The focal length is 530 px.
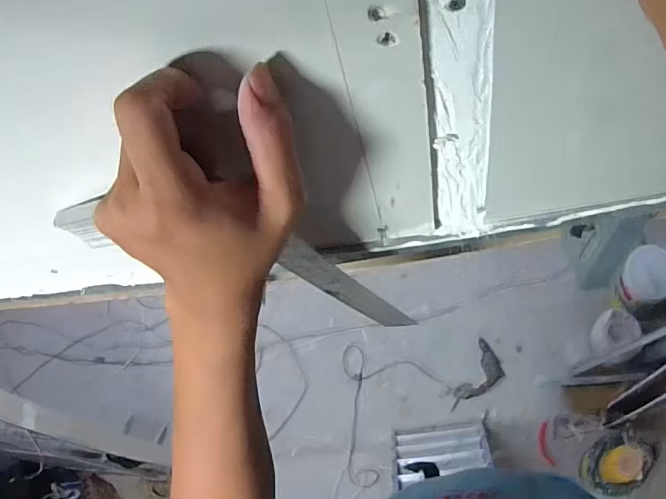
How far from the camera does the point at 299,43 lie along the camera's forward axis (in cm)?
21.5

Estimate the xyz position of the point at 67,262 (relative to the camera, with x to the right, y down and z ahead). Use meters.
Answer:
(-0.227, 0.015, 0.407)

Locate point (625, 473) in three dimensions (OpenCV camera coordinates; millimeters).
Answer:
(1057, 854, 1585)

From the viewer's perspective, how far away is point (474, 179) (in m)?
0.319

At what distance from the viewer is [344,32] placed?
21.1cm

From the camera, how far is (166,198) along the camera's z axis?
0.206 meters

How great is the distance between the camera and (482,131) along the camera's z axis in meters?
0.279

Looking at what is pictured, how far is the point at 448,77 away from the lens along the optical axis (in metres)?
0.242

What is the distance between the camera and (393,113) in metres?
0.256

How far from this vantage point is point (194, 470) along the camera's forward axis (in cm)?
33.5

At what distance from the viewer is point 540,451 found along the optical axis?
2262mm
